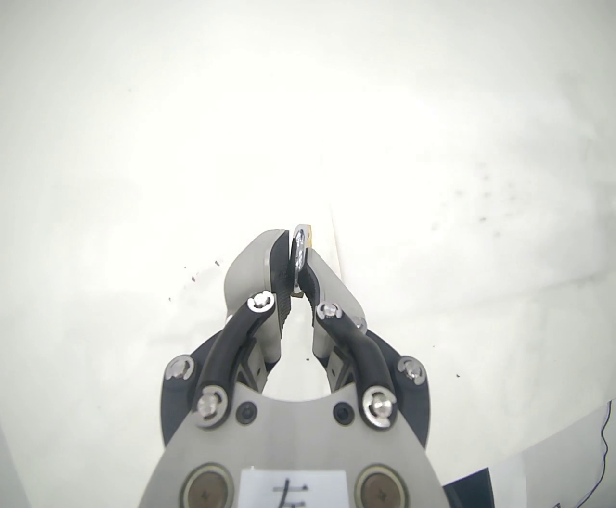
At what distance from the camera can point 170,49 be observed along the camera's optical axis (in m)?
0.192

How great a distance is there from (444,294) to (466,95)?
19.9cm

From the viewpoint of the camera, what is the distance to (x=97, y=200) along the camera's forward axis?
185 mm

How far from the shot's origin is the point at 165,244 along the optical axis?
0.190 meters

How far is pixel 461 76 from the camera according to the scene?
0.219 metres

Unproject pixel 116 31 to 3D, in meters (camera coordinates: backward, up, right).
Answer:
(-0.188, 0.204, -0.168)

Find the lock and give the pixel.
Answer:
(303, 243)

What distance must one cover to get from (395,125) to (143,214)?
237 mm

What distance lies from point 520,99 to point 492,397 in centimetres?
31.6

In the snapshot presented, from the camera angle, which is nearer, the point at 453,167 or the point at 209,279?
the point at 209,279

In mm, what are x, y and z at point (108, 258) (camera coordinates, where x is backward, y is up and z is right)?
(-186, -4, -160)

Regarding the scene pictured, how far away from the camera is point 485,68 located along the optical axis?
0.223 meters

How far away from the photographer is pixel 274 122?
0.199 m

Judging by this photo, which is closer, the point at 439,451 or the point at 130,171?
the point at 130,171

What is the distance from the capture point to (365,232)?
20.5 cm

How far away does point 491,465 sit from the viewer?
0.711 feet
